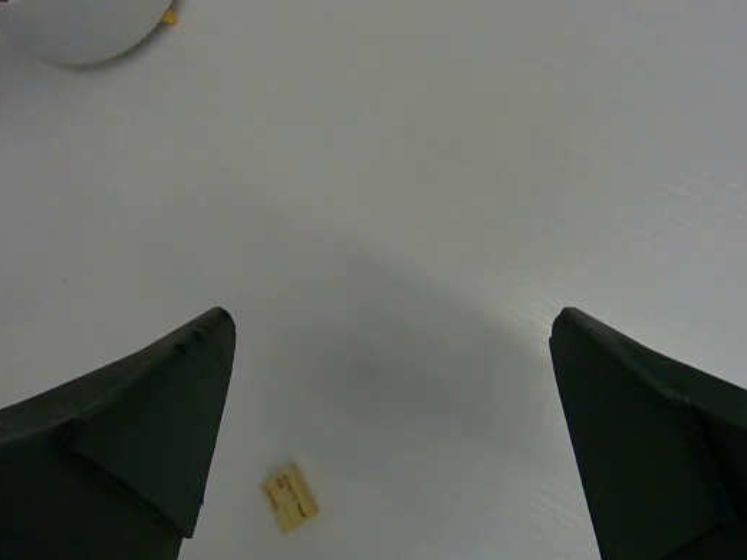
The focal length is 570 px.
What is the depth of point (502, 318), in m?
0.33
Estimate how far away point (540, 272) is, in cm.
33.3
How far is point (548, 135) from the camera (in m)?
0.35
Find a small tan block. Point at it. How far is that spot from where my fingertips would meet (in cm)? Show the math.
Where the fingertips would meet: at (391, 322), depth ~ 14.9 cm
Small tan block: at (292, 501), depth ~ 32.3 cm
Ahead = object depth - fingertip depth = 32.3 - 14.9 = 17.4 cm
Right of the fingertips ~ -6.0 cm
Down from the fingertips ~ 13.1 cm
Total distance = sqrt(ahead**2 + right**2 + down**2) = sqrt(17.4**2 + (-6.0)**2 + 13.1**2) = 22.6 cm
